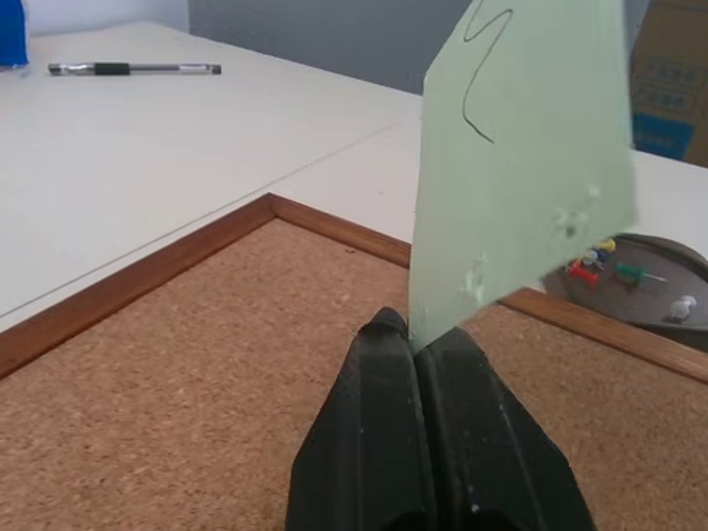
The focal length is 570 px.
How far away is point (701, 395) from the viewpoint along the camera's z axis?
0.205 metres

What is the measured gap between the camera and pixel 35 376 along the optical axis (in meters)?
0.179

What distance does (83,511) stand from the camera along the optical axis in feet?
0.463

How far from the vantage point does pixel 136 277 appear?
0.230 meters

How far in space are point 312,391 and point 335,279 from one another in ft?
0.227

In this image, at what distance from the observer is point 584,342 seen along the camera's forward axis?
0.226m

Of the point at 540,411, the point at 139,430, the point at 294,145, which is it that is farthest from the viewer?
the point at 294,145

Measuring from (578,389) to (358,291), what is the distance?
9.3cm

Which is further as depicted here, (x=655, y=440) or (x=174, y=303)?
(x=174, y=303)

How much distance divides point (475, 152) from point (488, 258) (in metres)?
0.021

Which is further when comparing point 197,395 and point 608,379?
point 608,379

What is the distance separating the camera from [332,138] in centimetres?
43.2

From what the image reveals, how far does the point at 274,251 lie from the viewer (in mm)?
261

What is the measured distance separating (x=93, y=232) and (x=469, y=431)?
0.258 meters

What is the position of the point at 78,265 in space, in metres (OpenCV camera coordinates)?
(-0.121, 0.000, 0.253)

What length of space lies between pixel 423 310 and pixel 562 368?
0.142 metres

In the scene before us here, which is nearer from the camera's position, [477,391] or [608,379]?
[477,391]

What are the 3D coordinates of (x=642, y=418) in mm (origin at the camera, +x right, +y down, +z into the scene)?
(99, 53, 191)

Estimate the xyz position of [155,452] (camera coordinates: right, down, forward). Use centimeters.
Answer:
(-5.6, 5.3, 15.9)

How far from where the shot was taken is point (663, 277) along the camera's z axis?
28.0 cm

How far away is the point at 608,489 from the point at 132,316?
17.0cm

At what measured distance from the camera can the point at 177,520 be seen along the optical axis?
0.465ft

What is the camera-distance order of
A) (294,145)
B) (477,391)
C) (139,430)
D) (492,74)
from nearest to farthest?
(477,391)
(492,74)
(139,430)
(294,145)
